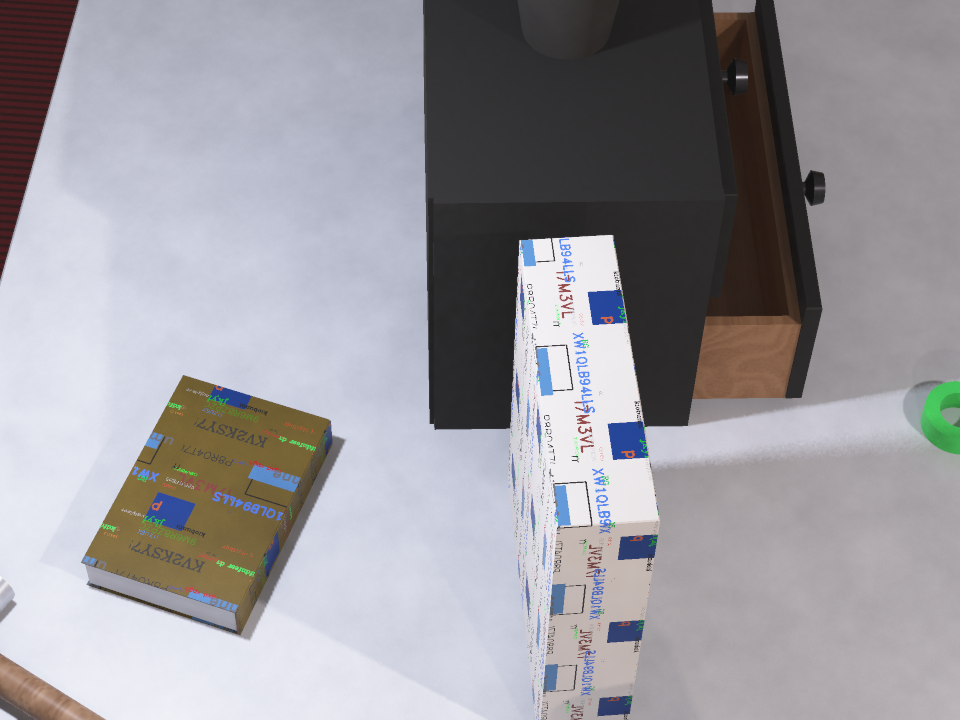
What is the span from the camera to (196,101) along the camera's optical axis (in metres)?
1.774

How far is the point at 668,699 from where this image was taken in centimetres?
144.7

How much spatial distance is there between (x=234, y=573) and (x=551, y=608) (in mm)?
285

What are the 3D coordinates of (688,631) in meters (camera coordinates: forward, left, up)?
(1.479, -0.146, -0.190)

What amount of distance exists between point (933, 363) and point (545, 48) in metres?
0.412

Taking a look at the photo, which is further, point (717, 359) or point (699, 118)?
point (717, 359)

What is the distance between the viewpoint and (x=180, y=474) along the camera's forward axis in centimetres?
151.4

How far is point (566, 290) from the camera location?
1.305 meters

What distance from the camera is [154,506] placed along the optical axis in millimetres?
1497

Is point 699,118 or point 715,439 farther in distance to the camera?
point 715,439

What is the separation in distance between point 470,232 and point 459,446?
22.9 centimetres

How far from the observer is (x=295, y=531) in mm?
1523

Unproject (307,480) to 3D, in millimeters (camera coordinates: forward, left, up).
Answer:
(1529, 125, -87)

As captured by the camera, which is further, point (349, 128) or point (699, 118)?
point (349, 128)

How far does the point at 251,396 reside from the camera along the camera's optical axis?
1555 millimetres

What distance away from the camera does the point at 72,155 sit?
1735mm

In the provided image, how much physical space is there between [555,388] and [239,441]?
1.152 feet

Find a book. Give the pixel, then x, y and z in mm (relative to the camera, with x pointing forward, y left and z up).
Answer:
[209, 504], at (1499, 192, -103)
